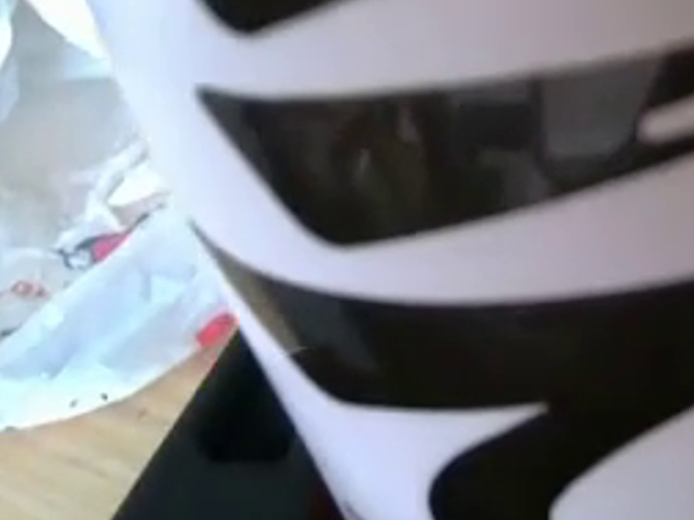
What distance is pixel x=26, y=39 from the camera at? Measure in centimeters.
Around 51.4 cm
Which one is more distant from the lens: pixel x=419, y=114 or pixel x=425, y=499?
Pixel x=425, y=499
need distance pixel x=26, y=39 to pixel x=425, y=499
Measure in centimeters.
Around 49.6 cm
Distance between pixel x=125, y=436 and pixel x=419, y=114 please
Measure in centimeters.
Around 35.5 cm
Depth to pixel x=17, y=361, please. Measure in centimeters.
Around 39.8 cm
Taking depth into account, what's the distance between pixel x=17, y=361 and pixel x=26, y=375? Measure in centimeters.
Around 0.7 cm
